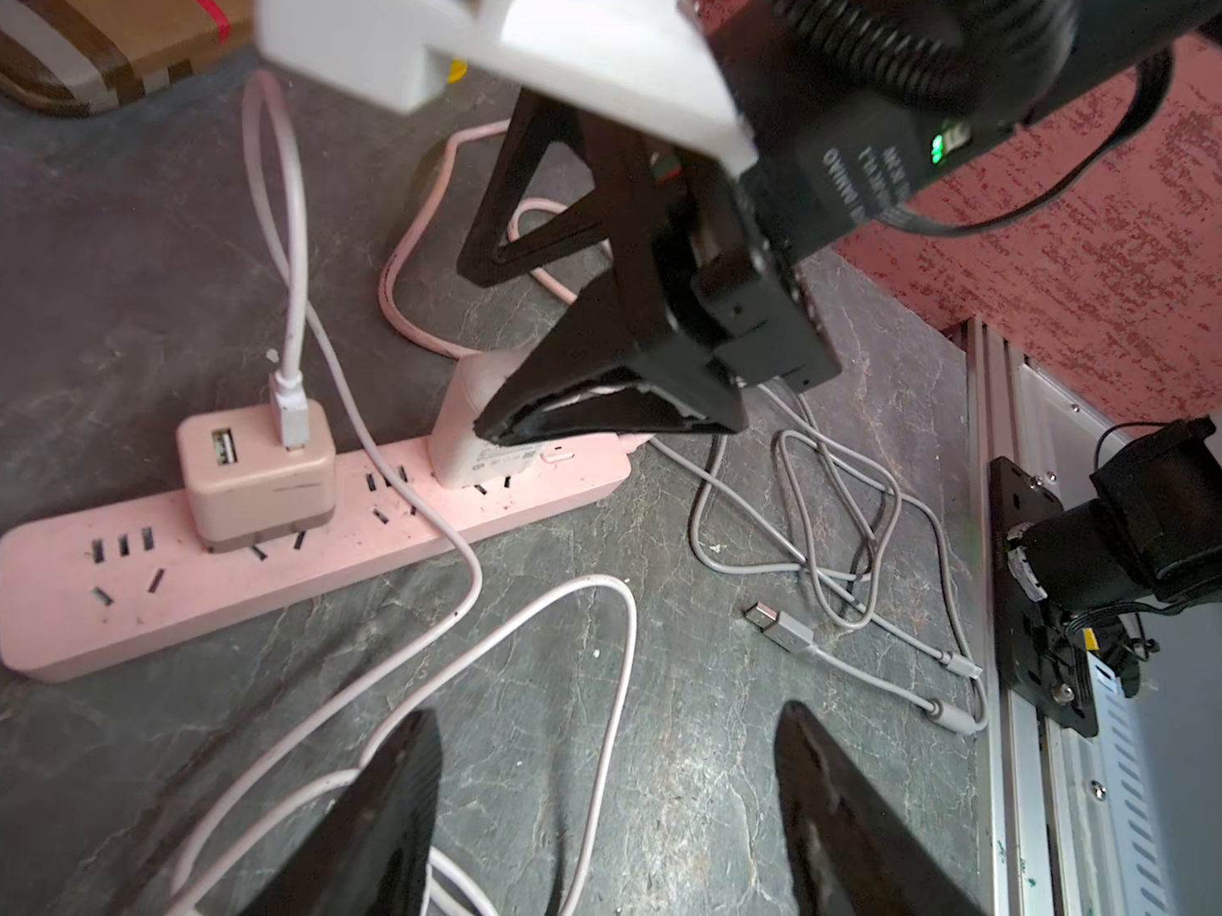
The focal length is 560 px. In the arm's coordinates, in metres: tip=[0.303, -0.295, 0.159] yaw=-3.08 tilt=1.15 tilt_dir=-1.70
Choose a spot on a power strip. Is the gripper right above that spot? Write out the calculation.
Power strip: at (113, 587)
Spot straight below the gripper: (447, 803)
Offset right in the image ≈ -0.118 m
Offset up in the image ≈ 0.048 m
Image right, in the arm's axes = (cos(yaw), sin(yaw)) = (cos(-3.08), sin(-3.08)) = (-0.998, -0.062)
Image up, in the arm's axes = (-sin(yaw), cos(yaw)) = (0.062, -0.998)
Move = offset right × image right + offset up × image up = -0.118 × (-0.998, -0.062) + 0.048 × (0.062, -0.998) = (0.121, -0.041) m
Target = tip + move = (0.303, -0.295) + (0.121, -0.041) = (0.424, -0.336) m
Length of the move = √(0.121² + (-0.041)²) = 0.128 m
Lined up (within 0.02 m)? 0.128 ≥ 0.02, so no
